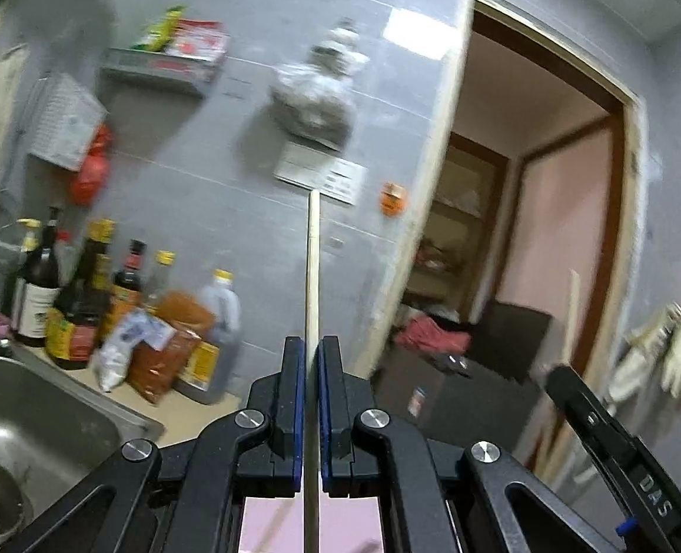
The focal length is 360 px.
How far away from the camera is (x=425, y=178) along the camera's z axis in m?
0.762

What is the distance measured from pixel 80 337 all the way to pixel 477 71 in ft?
6.923

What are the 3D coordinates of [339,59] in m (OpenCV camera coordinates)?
(0.007, -0.435, 0.636)

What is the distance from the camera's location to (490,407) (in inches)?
47.08

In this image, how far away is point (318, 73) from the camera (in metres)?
0.644

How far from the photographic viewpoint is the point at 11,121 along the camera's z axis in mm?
381

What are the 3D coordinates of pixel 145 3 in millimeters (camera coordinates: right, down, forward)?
(-450, -651, 581)

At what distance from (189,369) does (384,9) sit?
37.15 inches

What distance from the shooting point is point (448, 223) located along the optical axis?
2.142m

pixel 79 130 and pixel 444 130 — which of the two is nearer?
pixel 79 130

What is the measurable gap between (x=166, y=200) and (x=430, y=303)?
5.554 feet

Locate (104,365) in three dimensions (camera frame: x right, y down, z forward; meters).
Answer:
(-0.393, 0.157, 0.504)

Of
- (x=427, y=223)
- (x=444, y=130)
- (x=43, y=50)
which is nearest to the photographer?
(x=43, y=50)

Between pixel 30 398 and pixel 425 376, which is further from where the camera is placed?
pixel 425 376

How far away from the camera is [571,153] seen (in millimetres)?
1442

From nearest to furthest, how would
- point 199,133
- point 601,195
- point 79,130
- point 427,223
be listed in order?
1. point 79,130
2. point 199,133
3. point 601,195
4. point 427,223

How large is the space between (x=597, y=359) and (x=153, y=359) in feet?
3.707

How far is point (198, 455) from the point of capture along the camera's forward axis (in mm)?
66

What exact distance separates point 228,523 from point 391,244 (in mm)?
721

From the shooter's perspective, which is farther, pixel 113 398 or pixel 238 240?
pixel 238 240

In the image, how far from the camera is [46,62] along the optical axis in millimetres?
397

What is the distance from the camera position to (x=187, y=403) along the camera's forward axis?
23.41 inches

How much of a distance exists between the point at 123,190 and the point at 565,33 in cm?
137.0
